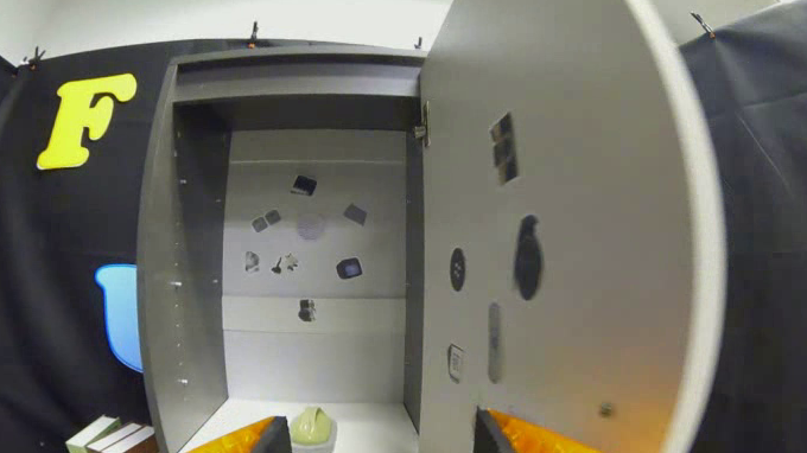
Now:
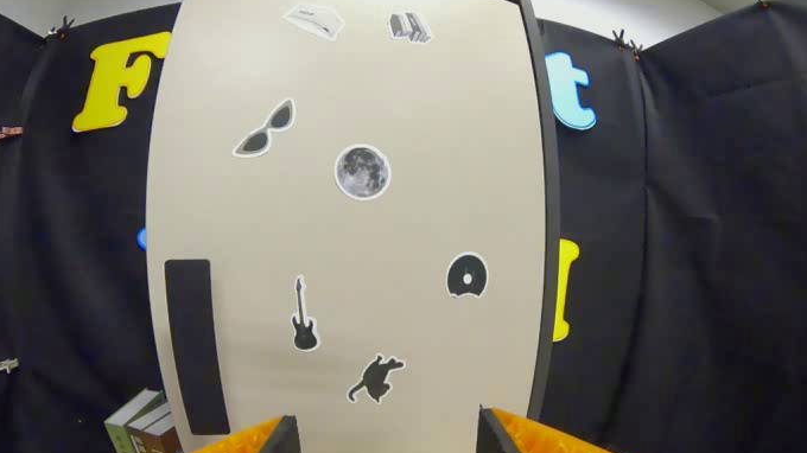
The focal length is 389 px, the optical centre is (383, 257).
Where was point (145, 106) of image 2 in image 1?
[108, 147]
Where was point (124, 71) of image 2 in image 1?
[87, 112]
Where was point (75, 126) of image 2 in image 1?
[39, 163]
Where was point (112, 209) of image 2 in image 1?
[72, 247]
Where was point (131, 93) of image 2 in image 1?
[93, 134]
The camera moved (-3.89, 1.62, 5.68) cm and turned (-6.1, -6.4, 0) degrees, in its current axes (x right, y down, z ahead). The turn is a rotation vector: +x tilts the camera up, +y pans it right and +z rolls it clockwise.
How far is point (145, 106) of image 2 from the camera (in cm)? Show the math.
In image 1: (108, 147)
Lens distortion: too large to triangulate
Estimated depth ≈ 73.8 cm
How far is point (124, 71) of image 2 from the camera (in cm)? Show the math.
In image 1: (87, 112)
Lens distortion: too large to triangulate
Estimated depth ≈ 72.1 cm
